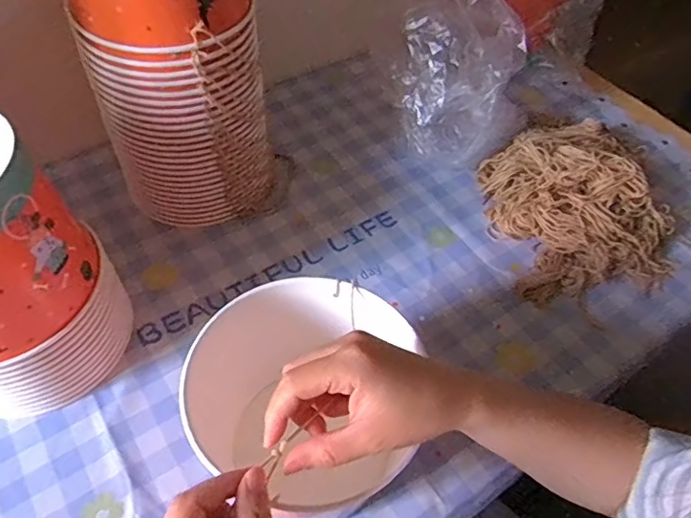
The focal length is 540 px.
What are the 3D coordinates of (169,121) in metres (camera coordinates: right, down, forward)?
(-0.167, -0.130, 0.513)

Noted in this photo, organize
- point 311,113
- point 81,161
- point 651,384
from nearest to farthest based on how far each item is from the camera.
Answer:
point 651,384 → point 81,161 → point 311,113

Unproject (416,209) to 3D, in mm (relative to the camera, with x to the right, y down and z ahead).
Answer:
(85, -59, 646)

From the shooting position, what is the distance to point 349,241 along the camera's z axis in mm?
611

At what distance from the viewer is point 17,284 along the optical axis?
0.380m

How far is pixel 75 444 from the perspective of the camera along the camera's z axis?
46.1 centimetres

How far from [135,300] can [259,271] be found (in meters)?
0.128

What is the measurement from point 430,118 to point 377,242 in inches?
5.94

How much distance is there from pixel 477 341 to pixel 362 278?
0.446 feet

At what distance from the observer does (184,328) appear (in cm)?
53.5

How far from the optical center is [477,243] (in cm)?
61.8

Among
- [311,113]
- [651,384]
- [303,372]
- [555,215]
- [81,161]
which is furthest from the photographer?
[311,113]

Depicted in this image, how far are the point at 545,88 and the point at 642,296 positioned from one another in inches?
15.15

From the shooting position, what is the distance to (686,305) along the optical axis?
1.938 feet

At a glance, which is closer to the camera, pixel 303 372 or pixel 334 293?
pixel 303 372

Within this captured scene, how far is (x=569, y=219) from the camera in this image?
0.593 m

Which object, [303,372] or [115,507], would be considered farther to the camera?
[115,507]

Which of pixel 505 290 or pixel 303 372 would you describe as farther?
pixel 505 290

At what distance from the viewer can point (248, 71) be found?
19.83 inches

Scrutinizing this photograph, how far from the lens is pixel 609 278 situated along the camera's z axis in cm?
57.8

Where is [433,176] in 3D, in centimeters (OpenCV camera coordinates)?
(11.0, -10.4, 67.4)

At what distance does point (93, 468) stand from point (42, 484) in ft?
0.130

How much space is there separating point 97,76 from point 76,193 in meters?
0.187
